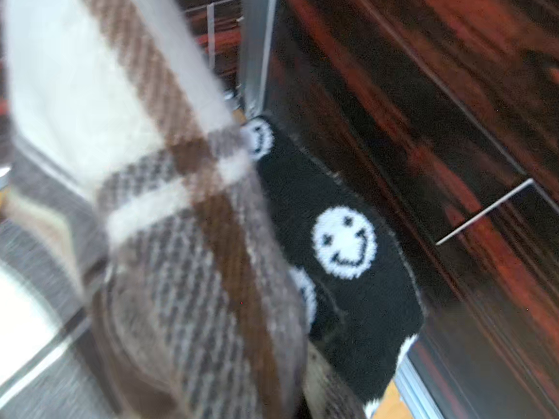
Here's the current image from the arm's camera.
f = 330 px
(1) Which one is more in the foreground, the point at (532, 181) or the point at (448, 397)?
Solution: The point at (532, 181) sits closer.
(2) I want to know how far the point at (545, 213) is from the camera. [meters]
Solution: Estimated at 0.220 m.
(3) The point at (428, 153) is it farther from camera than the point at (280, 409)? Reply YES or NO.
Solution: YES.
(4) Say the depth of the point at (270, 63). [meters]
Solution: I'd say 0.473 m.
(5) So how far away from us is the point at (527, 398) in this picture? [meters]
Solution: That's 0.294 m.
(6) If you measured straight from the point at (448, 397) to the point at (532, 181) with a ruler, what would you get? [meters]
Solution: approx 0.284 m
